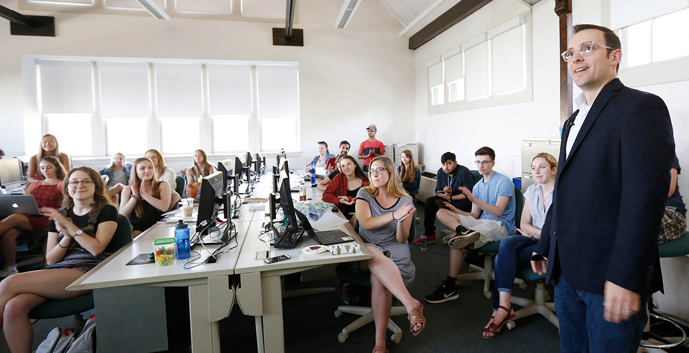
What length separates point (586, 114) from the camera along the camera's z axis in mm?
1246

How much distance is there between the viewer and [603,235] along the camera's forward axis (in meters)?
1.13

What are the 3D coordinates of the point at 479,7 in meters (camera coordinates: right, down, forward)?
(2.24, -2.80, 5.98)

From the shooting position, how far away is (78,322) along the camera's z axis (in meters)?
2.16

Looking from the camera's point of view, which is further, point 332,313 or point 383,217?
point 332,313

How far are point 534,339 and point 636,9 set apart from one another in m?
3.19

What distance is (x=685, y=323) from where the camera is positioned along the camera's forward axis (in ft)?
8.64

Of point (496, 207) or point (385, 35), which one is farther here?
point (385, 35)

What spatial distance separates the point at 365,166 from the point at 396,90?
246 cm

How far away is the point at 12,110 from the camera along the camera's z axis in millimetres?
7164

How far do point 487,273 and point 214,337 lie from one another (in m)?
2.37

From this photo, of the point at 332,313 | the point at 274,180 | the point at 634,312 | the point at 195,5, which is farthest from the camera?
the point at 195,5

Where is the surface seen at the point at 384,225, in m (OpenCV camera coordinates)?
(0.28, 0.35, 2.56)

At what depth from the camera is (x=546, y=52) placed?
4758 mm

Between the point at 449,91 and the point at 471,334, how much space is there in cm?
575

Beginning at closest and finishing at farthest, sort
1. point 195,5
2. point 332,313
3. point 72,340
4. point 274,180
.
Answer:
1. point 72,340
2. point 332,313
3. point 274,180
4. point 195,5

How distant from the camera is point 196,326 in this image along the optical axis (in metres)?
1.88

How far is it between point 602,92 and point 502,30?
5081mm

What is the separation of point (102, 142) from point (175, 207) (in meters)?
5.40

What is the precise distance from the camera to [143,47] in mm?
7543

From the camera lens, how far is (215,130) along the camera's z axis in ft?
27.3

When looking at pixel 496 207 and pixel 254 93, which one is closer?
pixel 496 207

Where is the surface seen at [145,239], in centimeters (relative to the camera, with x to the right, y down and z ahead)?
(-138, 44, 250)
